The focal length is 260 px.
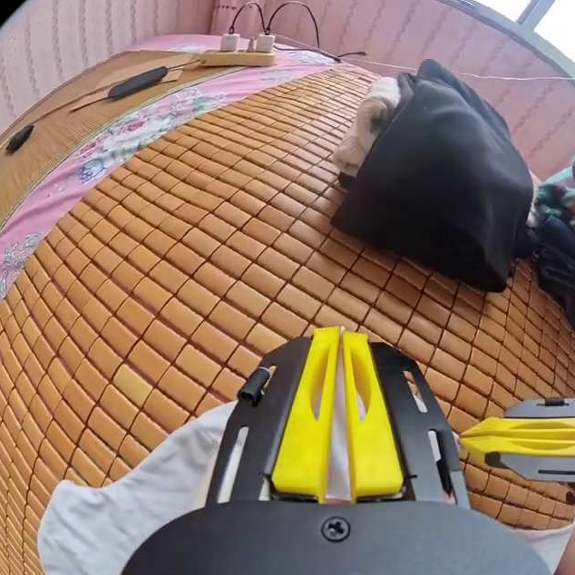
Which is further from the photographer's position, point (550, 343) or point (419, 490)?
point (550, 343)

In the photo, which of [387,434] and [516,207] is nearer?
[387,434]

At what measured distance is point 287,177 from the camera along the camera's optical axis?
1.274ft

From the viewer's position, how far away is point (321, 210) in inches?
14.07

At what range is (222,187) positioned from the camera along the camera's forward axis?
374mm

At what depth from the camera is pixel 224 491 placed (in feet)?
0.182

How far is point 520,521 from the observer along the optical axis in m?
0.146

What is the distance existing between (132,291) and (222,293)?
0.382 ft

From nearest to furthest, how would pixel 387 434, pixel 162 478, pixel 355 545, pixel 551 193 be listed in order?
1. pixel 355 545
2. pixel 387 434
3. pixel 162 478
4. pixel 551 193

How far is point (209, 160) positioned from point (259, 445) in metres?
0.444

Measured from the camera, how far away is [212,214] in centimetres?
34.7

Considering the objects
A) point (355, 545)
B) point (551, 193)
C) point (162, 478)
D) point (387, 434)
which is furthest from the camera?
point (551, 193)

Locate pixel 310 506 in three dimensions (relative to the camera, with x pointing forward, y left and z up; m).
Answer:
(0.043, -0.003, -0.048)

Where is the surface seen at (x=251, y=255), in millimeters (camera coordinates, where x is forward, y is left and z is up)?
(317, 44, 40)

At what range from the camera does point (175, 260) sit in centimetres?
31.1

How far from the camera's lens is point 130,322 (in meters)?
0.273

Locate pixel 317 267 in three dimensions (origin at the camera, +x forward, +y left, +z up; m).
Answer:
(0.312, -0.036, 0.025)

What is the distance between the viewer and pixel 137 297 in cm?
28.7

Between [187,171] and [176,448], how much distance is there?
1.265 ft

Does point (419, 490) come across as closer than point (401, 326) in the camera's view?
Yes

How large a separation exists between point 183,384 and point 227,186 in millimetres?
279

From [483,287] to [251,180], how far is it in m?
0.377

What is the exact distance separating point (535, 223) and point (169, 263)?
0.544m
